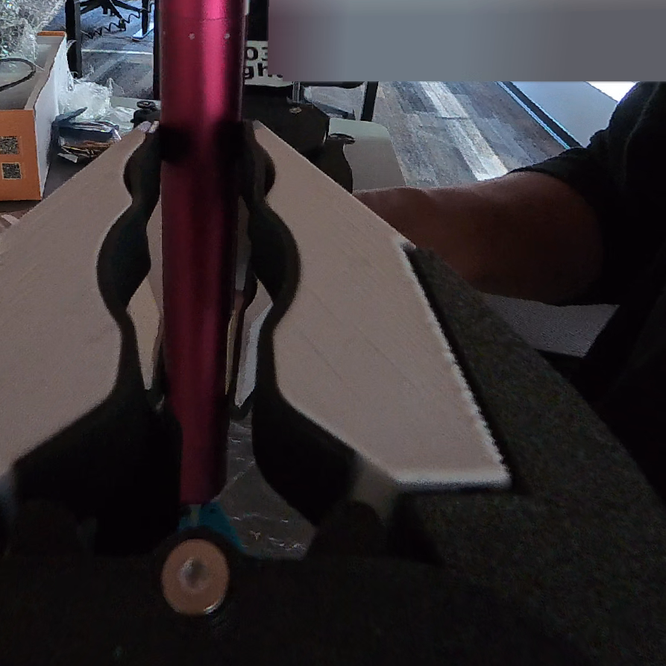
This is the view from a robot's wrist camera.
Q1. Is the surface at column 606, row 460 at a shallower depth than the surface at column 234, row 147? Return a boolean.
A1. true

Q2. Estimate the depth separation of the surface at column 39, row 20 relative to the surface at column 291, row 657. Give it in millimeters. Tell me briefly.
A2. Looks like 559mm.

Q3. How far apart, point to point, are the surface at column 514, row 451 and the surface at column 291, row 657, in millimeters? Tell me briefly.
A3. Estimated: 34mm.

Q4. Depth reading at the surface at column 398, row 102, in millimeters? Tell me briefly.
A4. Maybe 3471mm.

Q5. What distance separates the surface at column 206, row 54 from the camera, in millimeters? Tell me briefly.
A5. Close to 117mm.

